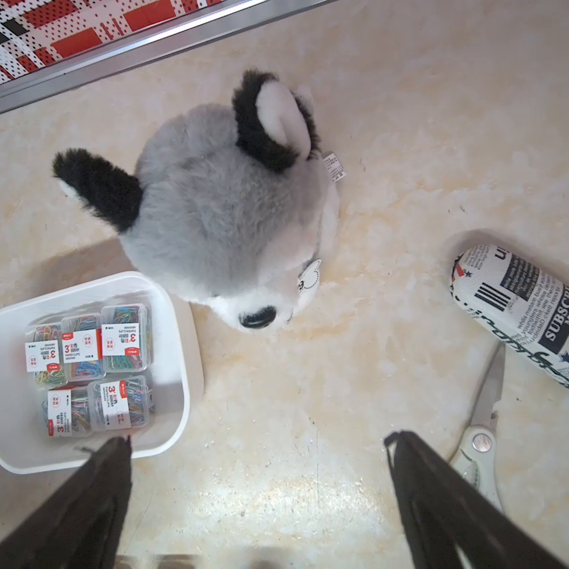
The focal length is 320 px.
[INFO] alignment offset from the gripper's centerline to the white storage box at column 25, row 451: Left by 0.26 meters, down by 0.23 meters.
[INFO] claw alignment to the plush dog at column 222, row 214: Left by 0.02 meters, up by 0.05 meters.
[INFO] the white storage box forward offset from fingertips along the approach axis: 0.17 meters.
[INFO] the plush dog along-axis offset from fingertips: 0.07 meters.
